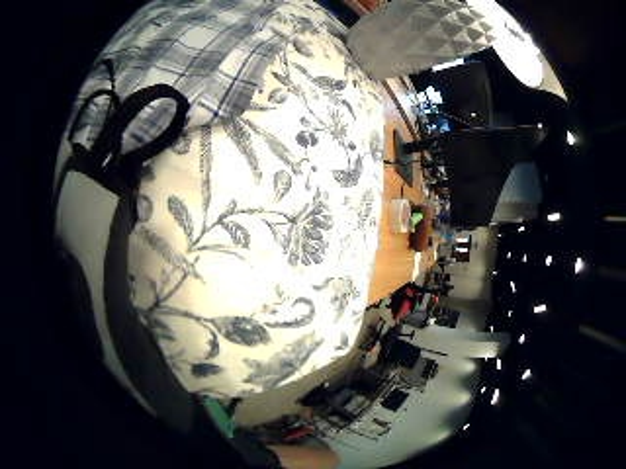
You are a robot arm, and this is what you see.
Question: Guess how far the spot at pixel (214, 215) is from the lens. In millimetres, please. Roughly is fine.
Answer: 101 mm

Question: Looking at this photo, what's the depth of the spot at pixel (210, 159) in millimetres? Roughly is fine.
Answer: 99 mm

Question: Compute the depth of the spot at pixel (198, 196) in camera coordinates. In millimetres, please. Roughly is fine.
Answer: 93 mm

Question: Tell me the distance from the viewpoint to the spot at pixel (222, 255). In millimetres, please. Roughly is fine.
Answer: 103 mm

